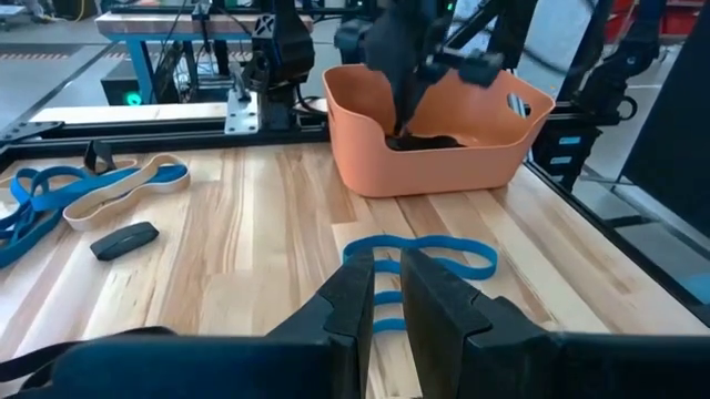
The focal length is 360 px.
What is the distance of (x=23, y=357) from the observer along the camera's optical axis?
0.258m

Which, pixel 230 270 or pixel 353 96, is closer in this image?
pixel 230 270

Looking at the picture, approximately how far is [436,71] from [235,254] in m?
0.280

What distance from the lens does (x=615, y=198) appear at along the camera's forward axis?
192.0 centimetres

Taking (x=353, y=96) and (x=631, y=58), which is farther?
(x=631, y=58)

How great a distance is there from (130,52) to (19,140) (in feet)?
3.705

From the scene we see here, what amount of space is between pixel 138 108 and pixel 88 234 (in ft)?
1.110

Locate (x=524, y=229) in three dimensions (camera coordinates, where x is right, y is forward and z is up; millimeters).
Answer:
(197, 423, -32)

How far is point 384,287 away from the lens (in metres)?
0.344

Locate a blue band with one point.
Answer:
[429, 242]

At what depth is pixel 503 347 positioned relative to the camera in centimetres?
4.8

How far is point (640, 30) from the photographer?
60.7 cm

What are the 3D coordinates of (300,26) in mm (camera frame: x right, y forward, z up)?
(-78, 486, 240)

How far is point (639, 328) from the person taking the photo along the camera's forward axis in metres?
0.319

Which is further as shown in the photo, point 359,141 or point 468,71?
point 359,141

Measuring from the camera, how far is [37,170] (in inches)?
18.44

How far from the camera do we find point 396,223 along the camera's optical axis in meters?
0.423

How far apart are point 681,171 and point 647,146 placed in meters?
0.232
